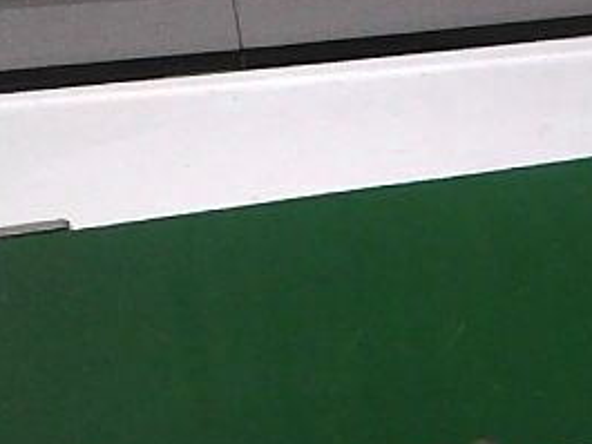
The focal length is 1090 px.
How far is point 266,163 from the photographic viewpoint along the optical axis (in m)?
0.59

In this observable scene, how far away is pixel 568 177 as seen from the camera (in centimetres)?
45.2

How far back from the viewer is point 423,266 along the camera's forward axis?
422 mm

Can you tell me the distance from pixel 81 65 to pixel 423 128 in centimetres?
20.0

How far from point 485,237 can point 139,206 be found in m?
0.21

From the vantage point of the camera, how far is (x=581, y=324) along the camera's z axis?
39.0cm

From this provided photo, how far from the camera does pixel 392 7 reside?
2.090 ft

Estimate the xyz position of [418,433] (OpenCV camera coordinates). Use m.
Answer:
(0.041, 0.071, 0.362)

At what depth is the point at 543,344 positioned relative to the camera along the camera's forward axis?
385mm

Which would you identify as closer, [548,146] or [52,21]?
[548,146]

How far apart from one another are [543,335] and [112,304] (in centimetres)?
16.1

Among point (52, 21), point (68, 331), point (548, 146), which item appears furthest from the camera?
point (52, 21)

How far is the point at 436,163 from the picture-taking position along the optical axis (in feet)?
1.89

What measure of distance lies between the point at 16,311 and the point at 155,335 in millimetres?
54

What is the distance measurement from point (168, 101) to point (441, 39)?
0.16 m

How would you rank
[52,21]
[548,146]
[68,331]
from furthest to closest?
[52,21] > [548,146] > [68,331]

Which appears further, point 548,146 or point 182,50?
point 182,50

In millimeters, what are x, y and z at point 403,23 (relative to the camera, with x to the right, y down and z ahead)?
(63, -116, 646)

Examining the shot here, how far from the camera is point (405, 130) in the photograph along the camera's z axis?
1.966ft

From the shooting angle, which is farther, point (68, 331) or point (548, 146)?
point (548, 146)

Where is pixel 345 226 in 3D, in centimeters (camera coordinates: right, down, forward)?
(2.0, 0.2, 44.3)

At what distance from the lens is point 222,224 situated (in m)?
0.45
